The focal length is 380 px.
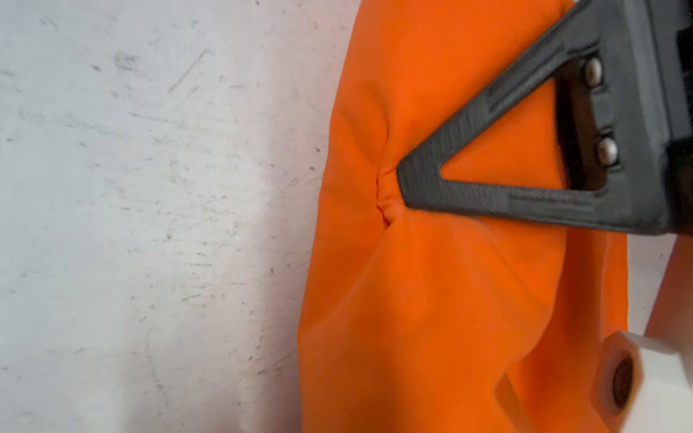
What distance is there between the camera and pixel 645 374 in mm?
114

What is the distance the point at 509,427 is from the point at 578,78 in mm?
98

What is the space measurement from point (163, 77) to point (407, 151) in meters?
0.085

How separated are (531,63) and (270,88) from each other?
0.092 meters

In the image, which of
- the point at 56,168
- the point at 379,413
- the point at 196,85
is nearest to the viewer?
the point at 379,413

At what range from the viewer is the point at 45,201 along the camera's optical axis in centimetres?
12.0

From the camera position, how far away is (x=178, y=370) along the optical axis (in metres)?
0.132

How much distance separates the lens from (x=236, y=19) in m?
0.152

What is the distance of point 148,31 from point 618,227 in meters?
0.158

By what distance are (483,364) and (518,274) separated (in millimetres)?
38

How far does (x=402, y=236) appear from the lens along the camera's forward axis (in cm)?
11.7

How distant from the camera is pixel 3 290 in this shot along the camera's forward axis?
0.113 m

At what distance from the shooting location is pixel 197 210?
14.0cm

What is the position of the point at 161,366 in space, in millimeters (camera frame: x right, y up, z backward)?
(-63, -48, -130)

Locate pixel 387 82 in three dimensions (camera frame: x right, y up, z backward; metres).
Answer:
(0.014, 0.041, -0.135)

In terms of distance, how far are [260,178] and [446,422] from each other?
10.4 centimetres

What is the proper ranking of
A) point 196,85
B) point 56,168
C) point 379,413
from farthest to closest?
point 196,85 > point 56,168 > point 379,413

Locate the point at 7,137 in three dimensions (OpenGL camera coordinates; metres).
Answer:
(-0.095, 0.020, -0.117)

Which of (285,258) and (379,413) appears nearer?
(379,413)

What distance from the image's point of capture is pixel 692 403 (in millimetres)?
110

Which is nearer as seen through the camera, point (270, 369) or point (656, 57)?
point (656, 57)

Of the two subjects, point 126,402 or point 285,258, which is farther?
point 285,258

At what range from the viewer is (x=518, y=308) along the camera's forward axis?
115 millimetres
